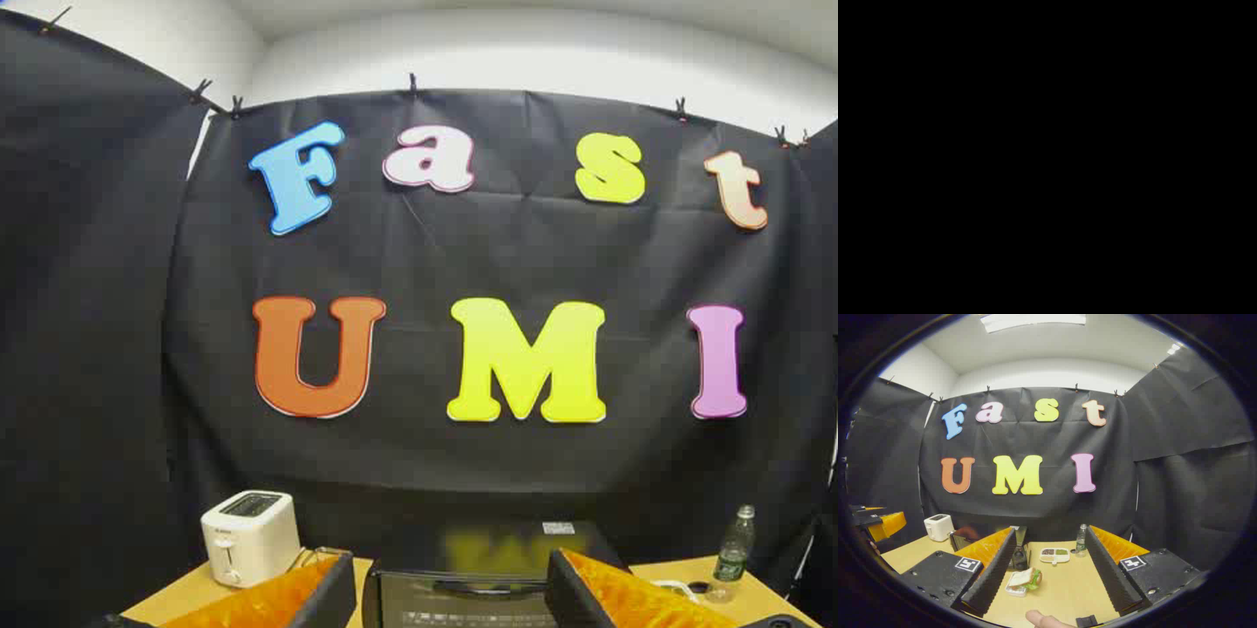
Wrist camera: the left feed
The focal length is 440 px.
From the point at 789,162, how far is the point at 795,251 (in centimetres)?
32.4

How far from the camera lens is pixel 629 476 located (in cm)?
73.2

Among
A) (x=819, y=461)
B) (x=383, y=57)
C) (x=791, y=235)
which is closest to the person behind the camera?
(x=819, y=461)

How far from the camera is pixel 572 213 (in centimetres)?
87.2

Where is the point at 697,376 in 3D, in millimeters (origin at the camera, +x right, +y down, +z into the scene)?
(590, 132, 763)

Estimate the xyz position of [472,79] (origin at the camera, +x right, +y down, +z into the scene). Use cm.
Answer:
(12.0, -73.0, 99.8)

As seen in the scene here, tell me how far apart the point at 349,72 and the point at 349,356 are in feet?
3.00

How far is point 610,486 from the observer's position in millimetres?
732

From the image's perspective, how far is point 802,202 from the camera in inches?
29.21

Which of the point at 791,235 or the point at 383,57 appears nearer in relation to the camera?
the point at 791,235

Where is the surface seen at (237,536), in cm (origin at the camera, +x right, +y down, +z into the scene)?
(-28.9, 36.8, 53.0)

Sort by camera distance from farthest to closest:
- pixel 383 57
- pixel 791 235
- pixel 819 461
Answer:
pixel 383 57
pixel 791 235
pixel 819 461

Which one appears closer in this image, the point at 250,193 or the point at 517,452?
the point at 517,452

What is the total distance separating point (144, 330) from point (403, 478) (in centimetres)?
67.4

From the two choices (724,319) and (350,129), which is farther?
(350,129)

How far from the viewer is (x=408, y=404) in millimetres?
818

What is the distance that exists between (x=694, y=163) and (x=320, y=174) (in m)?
0.93

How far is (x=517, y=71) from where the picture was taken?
996mm

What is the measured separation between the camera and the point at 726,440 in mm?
723

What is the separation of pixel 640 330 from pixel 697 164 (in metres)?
0.55

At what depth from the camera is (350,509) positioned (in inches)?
30.61

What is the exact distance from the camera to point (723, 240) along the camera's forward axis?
820mm

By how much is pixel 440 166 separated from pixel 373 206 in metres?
0.18
